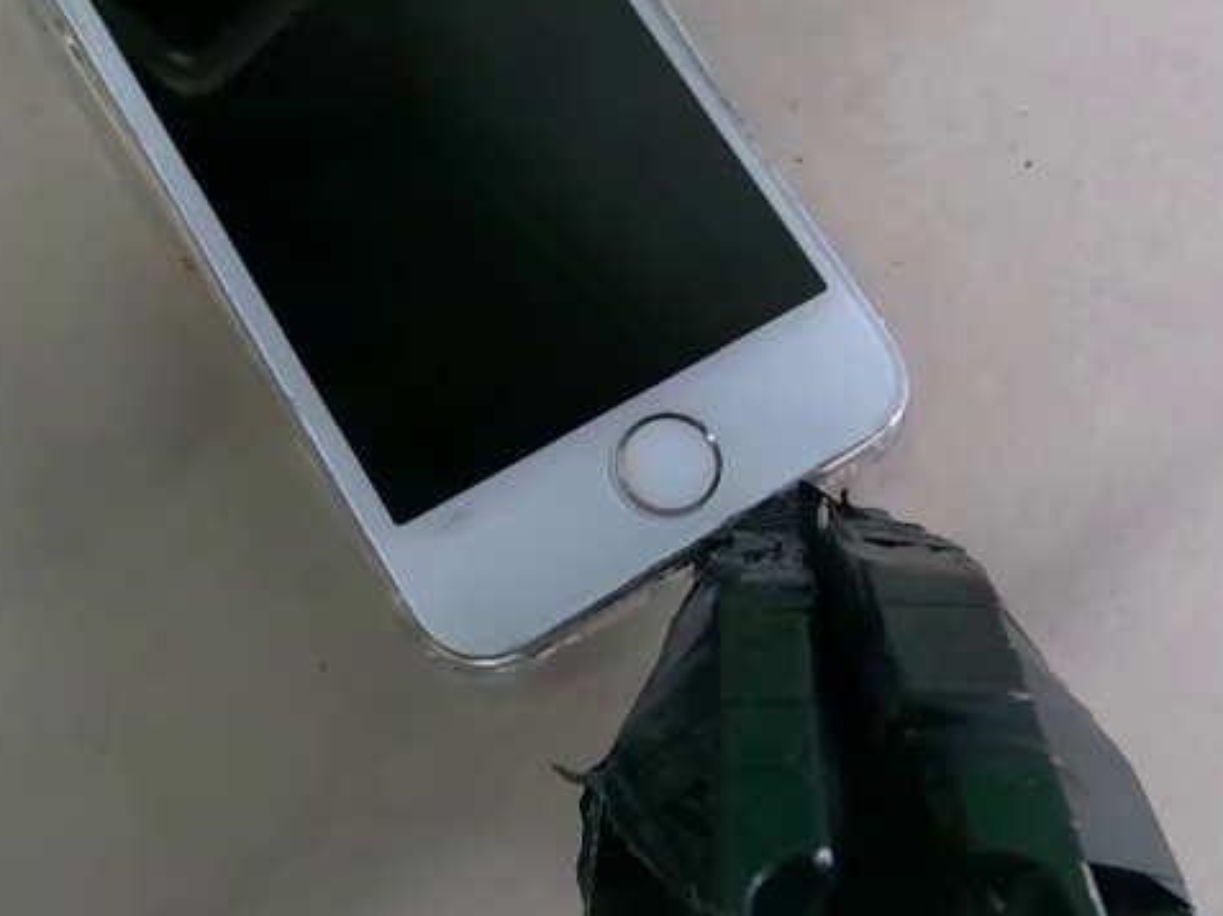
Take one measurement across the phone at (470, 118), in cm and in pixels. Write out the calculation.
True size ~ 5.8 cm
Opposite edges: (212, 276), (661, 3)
Apparent size = sqrt((661 - 212)**2 + (276 - 3)**2) = 525 px
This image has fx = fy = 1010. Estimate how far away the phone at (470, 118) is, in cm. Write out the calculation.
Distance from the camera = focal length * true size / apparent size = 1010 * 5.8 / 525 = 11.2 cm
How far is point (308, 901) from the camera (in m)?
0.09
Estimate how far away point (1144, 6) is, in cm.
13.7
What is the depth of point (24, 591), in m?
0.10
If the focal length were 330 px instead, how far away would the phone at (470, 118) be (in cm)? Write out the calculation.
Distance from the camera = focal length * true size / apparent size = 330 * 5.8 / 525 = 3.6 cm
